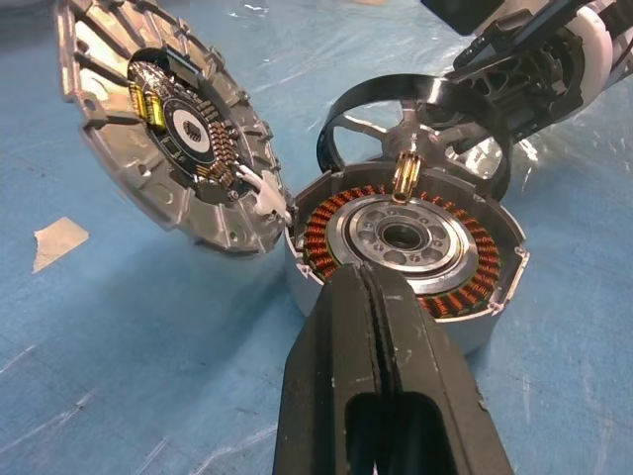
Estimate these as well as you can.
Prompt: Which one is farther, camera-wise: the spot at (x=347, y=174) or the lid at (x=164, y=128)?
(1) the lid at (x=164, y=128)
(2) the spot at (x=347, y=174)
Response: 2

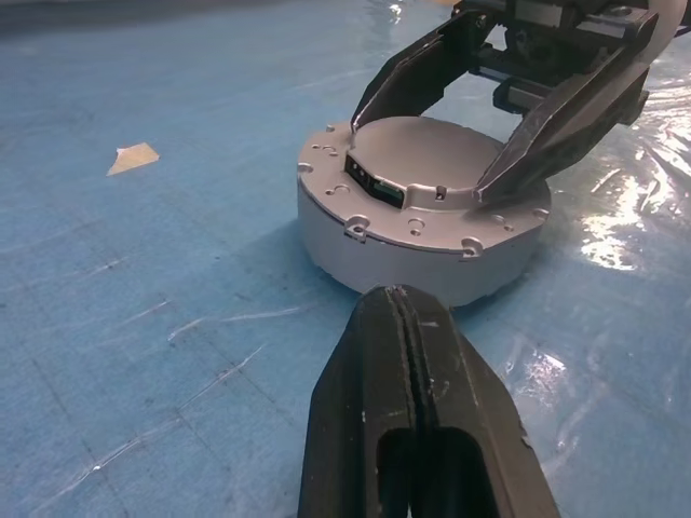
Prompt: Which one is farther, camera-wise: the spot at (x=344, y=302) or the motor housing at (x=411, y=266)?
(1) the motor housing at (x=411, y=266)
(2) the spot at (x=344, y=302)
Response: 2

